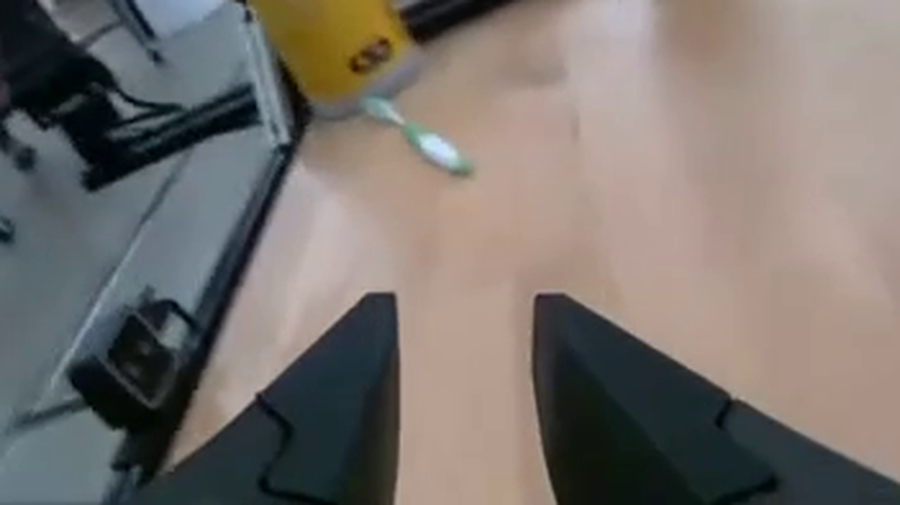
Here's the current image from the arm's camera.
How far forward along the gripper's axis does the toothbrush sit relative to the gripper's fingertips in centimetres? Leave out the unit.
43.4
